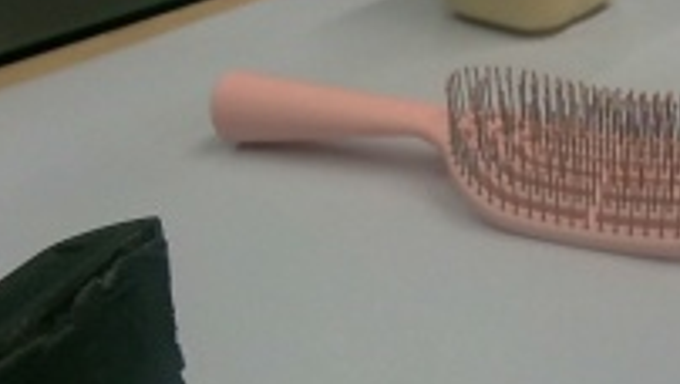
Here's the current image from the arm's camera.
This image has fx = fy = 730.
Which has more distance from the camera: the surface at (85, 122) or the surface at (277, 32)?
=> The surface at (277, 32), I'd say.
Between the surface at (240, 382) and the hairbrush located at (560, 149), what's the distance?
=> 0.140m or so.
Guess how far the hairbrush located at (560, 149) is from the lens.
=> Its depth is about 0.264m.
